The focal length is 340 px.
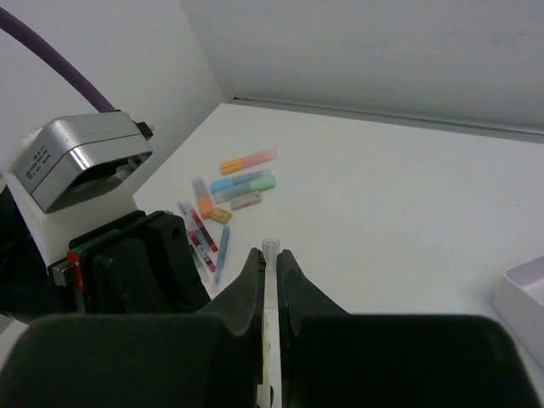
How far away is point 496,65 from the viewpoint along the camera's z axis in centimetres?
51.4

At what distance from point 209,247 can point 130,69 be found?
46.0 centimetres

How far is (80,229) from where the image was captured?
0.532 ft

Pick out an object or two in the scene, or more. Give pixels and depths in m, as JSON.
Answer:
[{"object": "silver block", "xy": [85, 161], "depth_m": 0.126}]

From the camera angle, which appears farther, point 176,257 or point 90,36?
point 90,36

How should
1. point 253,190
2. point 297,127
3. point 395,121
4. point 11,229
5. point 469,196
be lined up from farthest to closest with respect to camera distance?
point 297,127 > point 395,121 > point 253,190 > point 469,196 > point 11,229

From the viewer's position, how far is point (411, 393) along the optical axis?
0.097ft

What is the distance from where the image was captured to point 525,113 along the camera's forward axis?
540mm

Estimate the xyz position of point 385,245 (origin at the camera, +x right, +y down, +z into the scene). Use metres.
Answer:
(0.152, 0.054, 0.465)

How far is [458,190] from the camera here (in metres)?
0.486

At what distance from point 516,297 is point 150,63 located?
31.47 inches

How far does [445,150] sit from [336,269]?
27.4 centimetres

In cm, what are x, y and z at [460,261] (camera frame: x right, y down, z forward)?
(23.3, 7.0, 42.0)

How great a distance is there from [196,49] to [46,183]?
82.2cm

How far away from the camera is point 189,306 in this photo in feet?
0.615

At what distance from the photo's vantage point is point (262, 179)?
0.602 metres

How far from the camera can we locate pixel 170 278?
0.605 feet

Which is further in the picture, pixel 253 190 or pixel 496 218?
pixel 253 190
